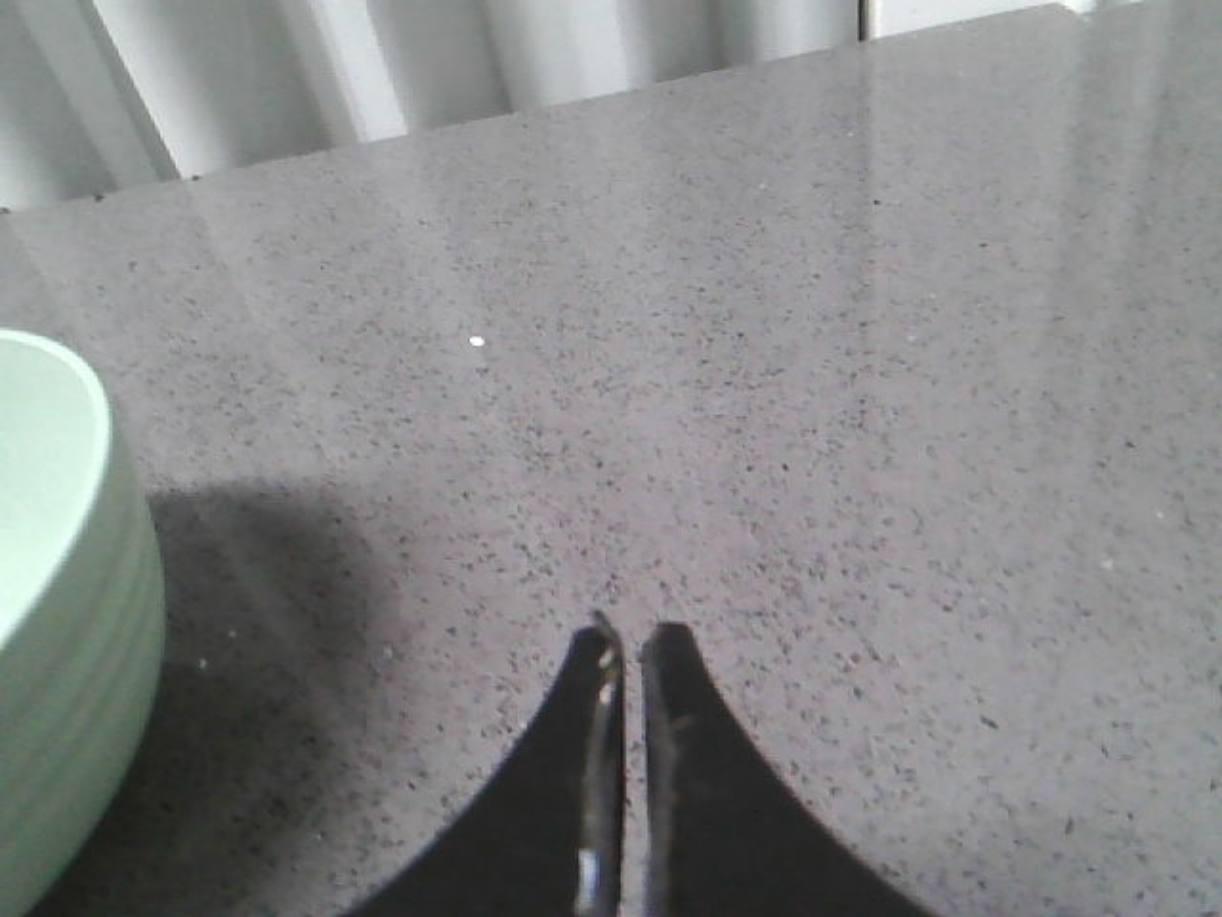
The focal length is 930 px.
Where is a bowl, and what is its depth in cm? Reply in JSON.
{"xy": [83, 591], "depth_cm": 19.4}
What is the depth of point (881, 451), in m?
0.305
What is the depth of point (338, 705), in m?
0.266
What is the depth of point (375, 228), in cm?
49.7
